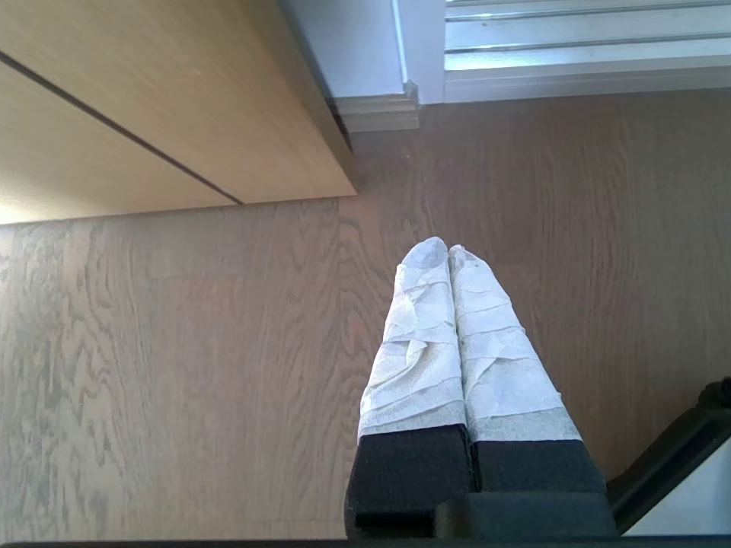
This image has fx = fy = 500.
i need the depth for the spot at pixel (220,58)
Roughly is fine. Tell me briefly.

About 13 inches from the camera.

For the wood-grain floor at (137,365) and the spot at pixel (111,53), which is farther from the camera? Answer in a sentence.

The wood-grain floor at (137,365) is further.

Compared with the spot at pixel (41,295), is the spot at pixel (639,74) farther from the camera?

No.

